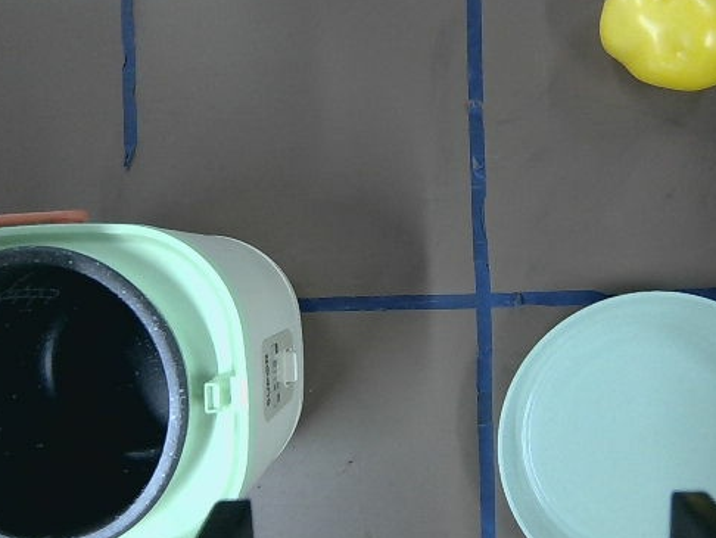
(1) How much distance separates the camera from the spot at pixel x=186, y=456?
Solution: 32.7 cm
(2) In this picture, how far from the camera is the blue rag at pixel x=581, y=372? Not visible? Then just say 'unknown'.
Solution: unknown
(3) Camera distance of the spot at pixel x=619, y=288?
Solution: 45.0 cm
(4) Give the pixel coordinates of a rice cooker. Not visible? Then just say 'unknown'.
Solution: x=265, y=336
